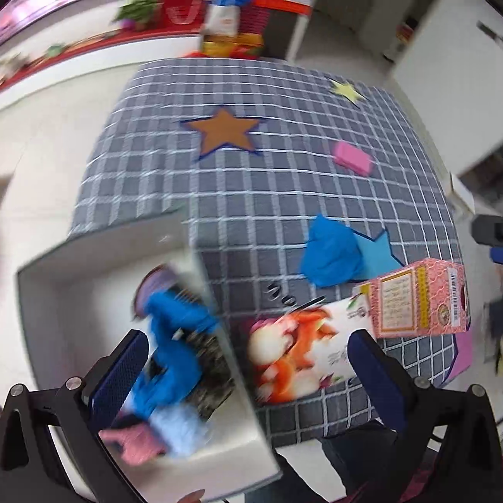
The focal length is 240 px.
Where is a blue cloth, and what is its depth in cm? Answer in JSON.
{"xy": [331, 257], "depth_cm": 27.3}
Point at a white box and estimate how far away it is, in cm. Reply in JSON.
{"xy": [76, 292], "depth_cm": 25.4}
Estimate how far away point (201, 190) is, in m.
0.327
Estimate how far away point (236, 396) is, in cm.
25.8
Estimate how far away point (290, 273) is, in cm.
31.6
